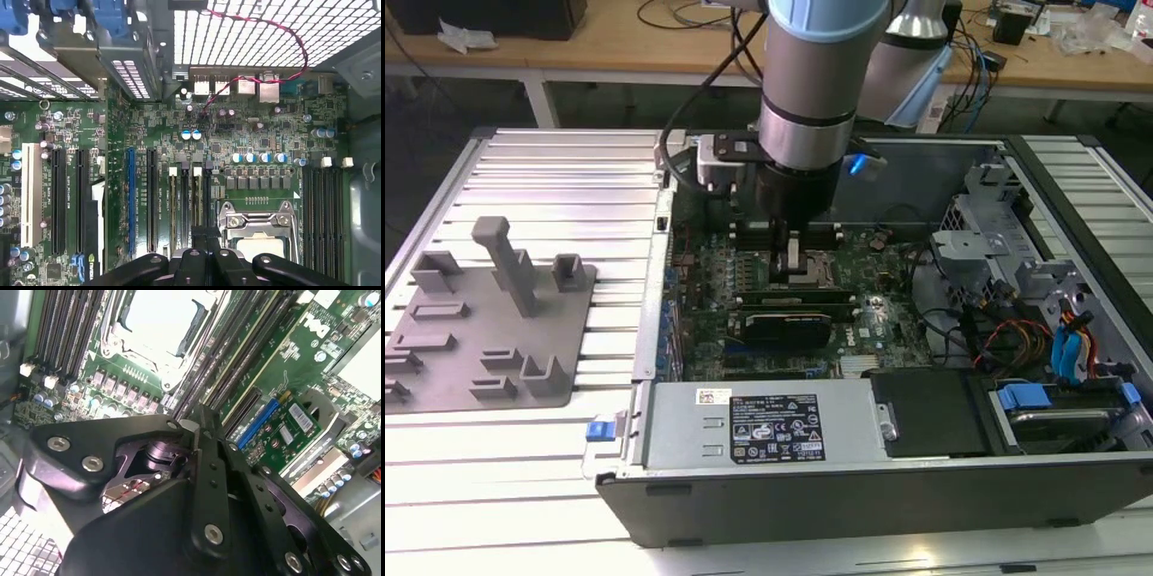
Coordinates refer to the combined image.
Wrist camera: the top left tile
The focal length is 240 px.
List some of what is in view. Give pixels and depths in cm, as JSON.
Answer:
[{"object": "ram", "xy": [196, 203], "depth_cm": 21.3}, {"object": "motherboard", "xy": [238, 127], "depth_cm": 21.9}, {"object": "socket", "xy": [256, 223], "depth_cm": 21.2}]

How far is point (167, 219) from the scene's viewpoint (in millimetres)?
212

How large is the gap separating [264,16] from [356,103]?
0.156m

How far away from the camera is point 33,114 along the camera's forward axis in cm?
20.8

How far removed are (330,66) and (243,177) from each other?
0.370 feet

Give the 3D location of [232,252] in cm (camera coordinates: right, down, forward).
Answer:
(2.1, 5.3, 11.7)

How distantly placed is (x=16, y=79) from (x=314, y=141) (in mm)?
246

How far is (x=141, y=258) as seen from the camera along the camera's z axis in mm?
103

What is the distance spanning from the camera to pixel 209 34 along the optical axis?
13.1 cm

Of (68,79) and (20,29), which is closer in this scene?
(20,29)

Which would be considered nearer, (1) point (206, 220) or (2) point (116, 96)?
(2) point (116, 96)

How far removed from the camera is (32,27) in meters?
0.101

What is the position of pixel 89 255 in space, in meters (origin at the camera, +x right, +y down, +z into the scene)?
(-0.060, 0.065, 0.141)

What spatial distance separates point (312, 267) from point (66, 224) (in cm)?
22.7

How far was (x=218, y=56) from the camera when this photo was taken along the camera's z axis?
0.163 m

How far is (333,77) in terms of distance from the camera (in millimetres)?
203

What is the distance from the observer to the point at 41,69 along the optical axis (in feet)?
0.453
